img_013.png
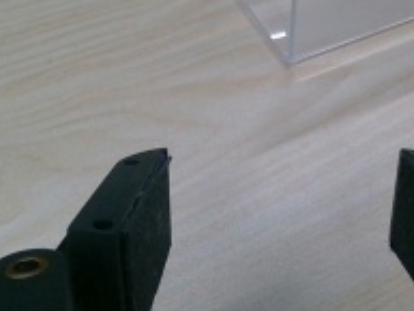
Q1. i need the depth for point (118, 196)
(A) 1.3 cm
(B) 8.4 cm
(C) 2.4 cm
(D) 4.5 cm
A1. B

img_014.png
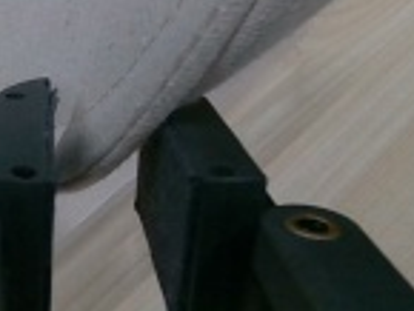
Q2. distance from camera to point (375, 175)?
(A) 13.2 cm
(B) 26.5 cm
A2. B

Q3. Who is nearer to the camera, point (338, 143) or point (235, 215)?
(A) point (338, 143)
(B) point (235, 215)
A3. B

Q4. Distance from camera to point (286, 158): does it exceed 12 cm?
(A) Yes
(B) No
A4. A

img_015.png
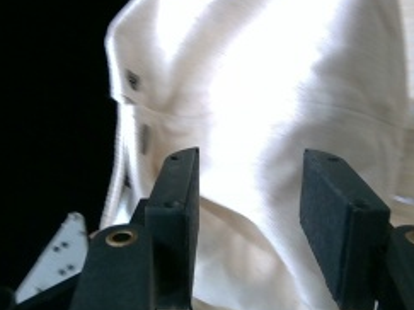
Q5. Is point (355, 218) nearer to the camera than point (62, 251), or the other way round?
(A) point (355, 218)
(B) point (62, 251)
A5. A

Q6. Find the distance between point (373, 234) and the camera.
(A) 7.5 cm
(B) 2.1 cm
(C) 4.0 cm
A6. A

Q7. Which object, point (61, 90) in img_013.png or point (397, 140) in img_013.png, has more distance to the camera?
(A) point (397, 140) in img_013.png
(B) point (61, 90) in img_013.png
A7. B

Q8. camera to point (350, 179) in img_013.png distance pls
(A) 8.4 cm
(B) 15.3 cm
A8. B

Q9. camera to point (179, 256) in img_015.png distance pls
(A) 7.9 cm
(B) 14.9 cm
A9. A

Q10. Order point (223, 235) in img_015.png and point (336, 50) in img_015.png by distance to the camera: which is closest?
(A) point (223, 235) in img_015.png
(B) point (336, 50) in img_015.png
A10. B

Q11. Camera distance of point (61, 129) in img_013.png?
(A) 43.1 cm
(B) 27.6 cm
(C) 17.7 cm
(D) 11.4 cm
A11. C

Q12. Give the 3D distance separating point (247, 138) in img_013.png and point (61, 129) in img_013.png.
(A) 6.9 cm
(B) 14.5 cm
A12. A

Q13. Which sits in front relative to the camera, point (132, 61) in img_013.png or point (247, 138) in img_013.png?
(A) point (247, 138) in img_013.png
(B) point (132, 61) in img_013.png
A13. A

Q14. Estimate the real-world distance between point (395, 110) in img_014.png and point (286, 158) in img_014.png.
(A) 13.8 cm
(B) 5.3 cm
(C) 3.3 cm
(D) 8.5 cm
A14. B

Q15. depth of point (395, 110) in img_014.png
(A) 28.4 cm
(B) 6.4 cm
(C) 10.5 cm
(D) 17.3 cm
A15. A

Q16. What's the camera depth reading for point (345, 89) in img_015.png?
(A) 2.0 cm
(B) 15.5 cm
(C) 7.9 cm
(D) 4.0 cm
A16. B

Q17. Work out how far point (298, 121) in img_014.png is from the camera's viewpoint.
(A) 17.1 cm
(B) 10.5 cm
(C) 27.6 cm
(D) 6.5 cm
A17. C

